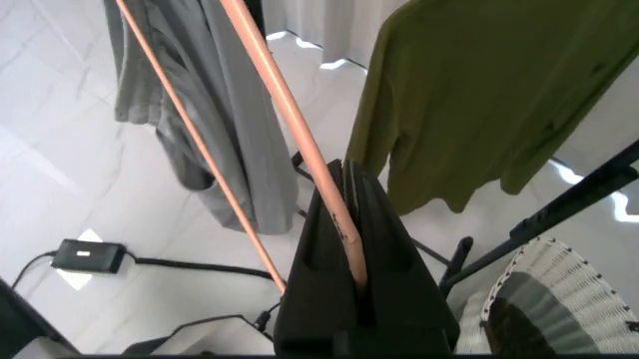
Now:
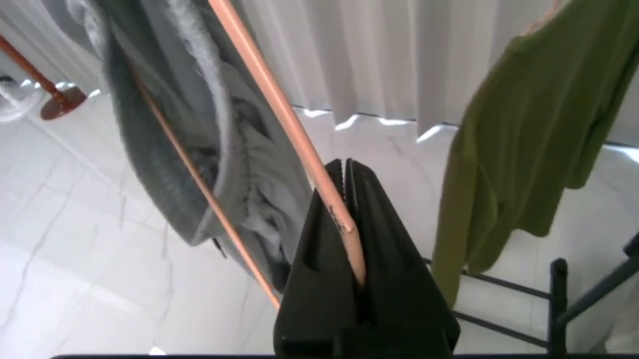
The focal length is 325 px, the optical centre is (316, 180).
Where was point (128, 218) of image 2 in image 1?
[87, 90]
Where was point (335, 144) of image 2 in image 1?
[316, 81]
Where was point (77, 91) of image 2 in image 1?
out of view
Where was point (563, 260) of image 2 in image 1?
[471, 239]
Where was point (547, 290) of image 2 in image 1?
[449, 259]
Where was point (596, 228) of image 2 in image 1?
[507, 222]
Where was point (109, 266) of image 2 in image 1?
[58, 131]
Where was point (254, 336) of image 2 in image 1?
[187, 233]
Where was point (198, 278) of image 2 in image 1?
[147, 167]
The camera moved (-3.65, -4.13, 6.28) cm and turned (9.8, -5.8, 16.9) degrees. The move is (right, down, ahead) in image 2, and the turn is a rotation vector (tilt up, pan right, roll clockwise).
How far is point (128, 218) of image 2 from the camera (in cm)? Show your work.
In image 1: (87, 90)
Lens distortion: small
Without the rotation = (87, 90) rotated by (-9.8, 5.8, -16.9) degrees = (129, 210)
Shift in y = 210 - 218 = -8 px, too small to triangulate
Depth by eye ≈ 165.3 cm
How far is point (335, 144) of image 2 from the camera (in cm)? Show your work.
In image 1: (316, 81)
Lens distortion: small
Without the rotation = (316, 81) rotated by (-9.8, 5.8, -16.9) degrees = (328, 138)
Shift in x = 328 - 335 = -7 px, too small to triangulate
Depth by eye ≈ 162.4 cm
